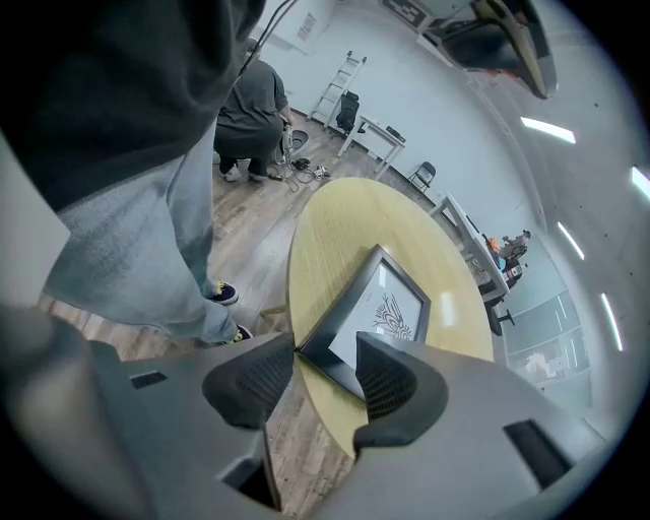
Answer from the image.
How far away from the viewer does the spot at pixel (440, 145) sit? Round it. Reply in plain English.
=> I'd estimate 105 inches.
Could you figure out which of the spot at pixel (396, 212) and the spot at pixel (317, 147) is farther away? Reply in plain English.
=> The spot at pixel (317, 147) is the farther one.
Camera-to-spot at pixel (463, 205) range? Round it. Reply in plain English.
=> 132 inches.
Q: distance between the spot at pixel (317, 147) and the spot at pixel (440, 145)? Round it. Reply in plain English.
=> About 121 inches.
